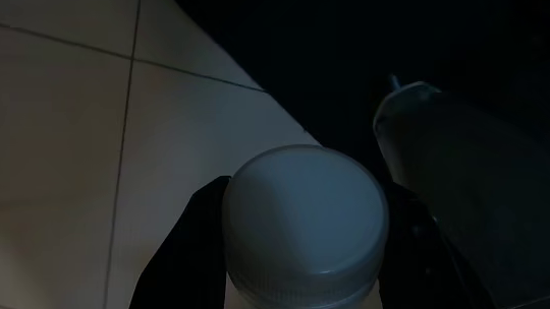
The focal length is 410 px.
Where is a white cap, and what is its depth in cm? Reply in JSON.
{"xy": [306, 211], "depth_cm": 8.3}
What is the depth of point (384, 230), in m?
0.082
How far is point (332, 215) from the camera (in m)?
0.083
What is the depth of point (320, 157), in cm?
9.4
